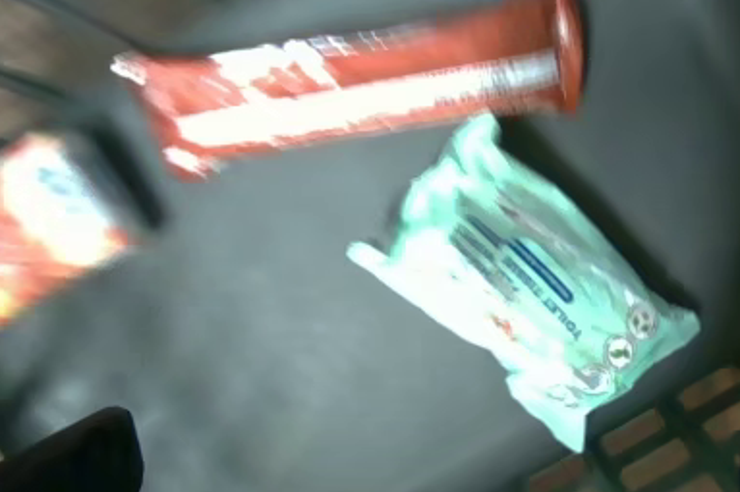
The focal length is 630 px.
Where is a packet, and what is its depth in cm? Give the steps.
Position in the image: (296, 93)
Edge pixels: (150, 117), (582, 46)
Size in the image = √((582 − 150)² + (117 − 46)²) = 438 px
Actual size ≈ 17.7 cm
Distance = focal length × actual size / size in the image = 630 × 17.7 / 438 = 25.5 cm
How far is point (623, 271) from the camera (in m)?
0.24
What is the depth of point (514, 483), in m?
0.25
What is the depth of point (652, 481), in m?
0.22
